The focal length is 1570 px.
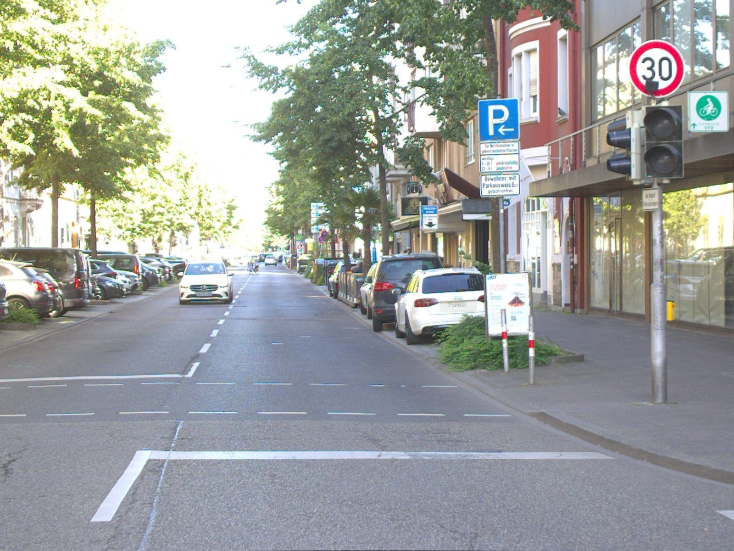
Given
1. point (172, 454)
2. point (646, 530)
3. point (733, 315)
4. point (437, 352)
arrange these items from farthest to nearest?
1. point (733, 315)
2. point (437, 352)
3. point (172, 454)
4. point (646, 530)

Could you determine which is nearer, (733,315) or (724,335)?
(724,335)

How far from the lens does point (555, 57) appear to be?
41886mm

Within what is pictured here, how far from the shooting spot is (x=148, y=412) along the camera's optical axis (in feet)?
53.8

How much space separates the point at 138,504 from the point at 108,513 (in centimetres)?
37

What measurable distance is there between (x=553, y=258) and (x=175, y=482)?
108 feet

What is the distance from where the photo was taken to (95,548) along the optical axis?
8.50 meters

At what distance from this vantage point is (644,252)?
33.1 metres

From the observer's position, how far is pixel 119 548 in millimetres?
8504

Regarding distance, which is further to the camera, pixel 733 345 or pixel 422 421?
pixel 733 345

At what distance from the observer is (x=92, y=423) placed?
15.4m

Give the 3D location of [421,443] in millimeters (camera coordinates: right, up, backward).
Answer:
(481, -1475, -13905)

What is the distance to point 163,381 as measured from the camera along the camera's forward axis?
20525 millimetres

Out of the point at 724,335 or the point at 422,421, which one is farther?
the point at 724,335

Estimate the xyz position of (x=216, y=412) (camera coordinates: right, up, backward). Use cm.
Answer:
(-157, -142, -1646)

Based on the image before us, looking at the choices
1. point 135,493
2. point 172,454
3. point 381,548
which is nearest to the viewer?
point 381,548

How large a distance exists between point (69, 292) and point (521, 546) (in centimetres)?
3452

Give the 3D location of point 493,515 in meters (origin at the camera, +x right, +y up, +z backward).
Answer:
(0.79, -1.48, -9.77)

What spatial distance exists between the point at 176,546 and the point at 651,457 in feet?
16.9

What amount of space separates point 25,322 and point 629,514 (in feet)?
94.2

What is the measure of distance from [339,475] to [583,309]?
88.8ft

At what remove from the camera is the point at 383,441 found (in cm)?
1400

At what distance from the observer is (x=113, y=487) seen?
35.3 feet
